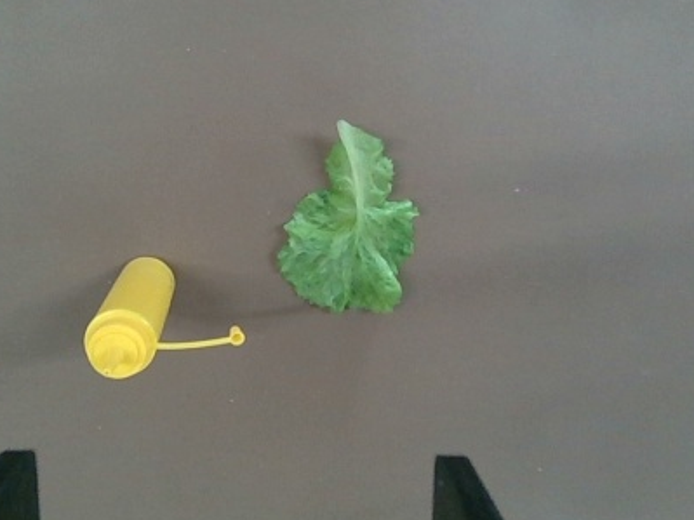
**Question:** If I wanted my jaws lined up with the yellow squeeze bottle, how far would I slide sideways (inches)? Tell me briefly.
**Answer:** For the yellow squeeze bottle: 3.5 in to the left.

**Question:** If I wanted my jaws lined up with the green lettuce leaf, how far would I slide sideways (inches)? Tell me briefly.
**Answer:** For the green lettuce leaf: 2.6 in to the right.

**Question:** Teleop check — nudging the hand 13 in forward, would it still be short of the green lettuce leaf? Answer yes or no.
**Answer:** yes

**Question:** What's the remaining forward stroke to the yellow squeeze bottle (inches)? Tell me briefly.
**Answer:** About 10.3 in, forward only.

